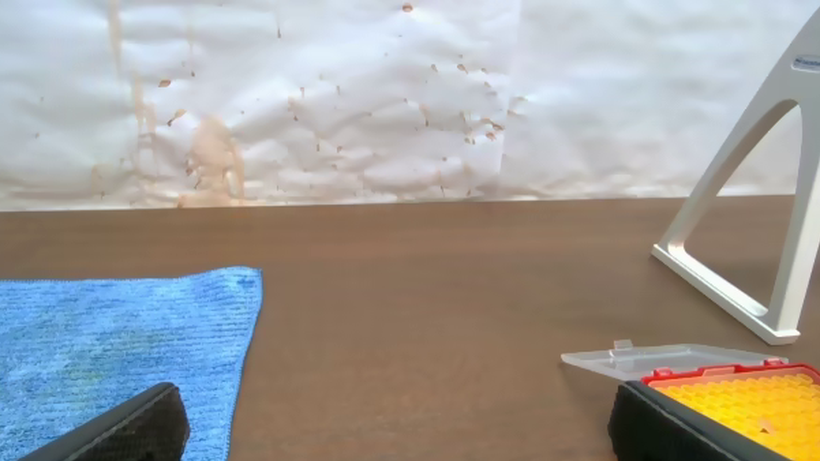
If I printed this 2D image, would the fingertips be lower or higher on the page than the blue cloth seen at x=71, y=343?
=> lower
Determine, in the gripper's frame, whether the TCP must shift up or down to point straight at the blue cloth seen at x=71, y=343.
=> down
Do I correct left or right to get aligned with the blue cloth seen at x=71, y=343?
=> left
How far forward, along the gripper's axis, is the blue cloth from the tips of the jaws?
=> 19.0 cm
